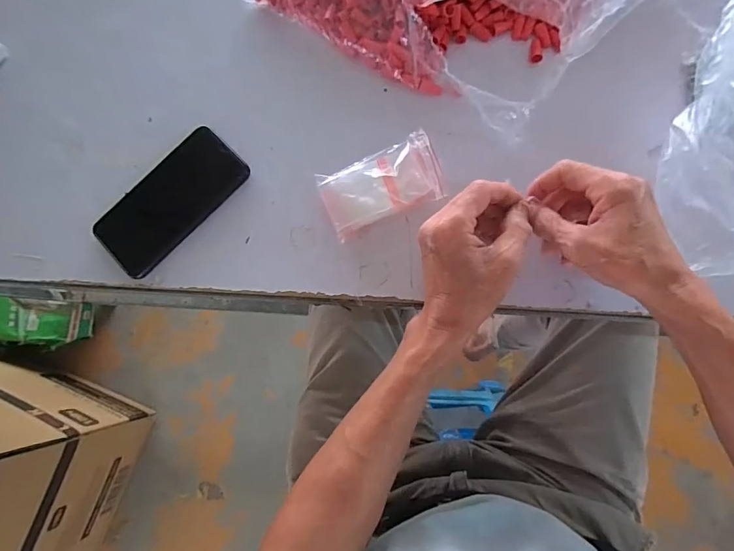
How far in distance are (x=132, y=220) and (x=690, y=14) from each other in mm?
572

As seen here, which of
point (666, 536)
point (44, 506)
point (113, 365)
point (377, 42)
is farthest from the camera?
point (113, 365)

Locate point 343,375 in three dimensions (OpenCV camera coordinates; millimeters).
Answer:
(-28, 119, 501)

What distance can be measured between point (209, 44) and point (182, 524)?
1.321m

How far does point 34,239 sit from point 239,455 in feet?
2.825

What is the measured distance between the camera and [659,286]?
296 millimetres

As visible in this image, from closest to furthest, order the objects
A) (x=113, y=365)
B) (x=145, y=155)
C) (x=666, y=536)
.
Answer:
(x=145, y=155) < (x=666, y=536) < (x=113, y=365)

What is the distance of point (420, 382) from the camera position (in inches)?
13.30

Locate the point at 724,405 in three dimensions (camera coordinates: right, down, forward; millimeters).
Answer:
(253, 92, 299)

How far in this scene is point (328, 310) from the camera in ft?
1.776

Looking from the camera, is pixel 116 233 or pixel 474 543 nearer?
pixel 474 543

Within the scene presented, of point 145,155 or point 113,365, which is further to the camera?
point 113,365

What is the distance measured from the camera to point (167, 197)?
41.9 cm

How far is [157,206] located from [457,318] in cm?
31.0

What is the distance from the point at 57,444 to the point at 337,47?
0.925 meters

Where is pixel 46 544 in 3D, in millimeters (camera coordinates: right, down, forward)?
(-695, 582, 913)

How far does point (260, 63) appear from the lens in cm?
51.8

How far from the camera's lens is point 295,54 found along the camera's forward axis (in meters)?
0.502

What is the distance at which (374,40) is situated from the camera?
0.423 metres

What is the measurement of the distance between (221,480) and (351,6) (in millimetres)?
1162

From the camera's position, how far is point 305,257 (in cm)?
41.4

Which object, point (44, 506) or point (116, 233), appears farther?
point (44, 506)

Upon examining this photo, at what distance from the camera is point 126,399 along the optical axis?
3.734ft
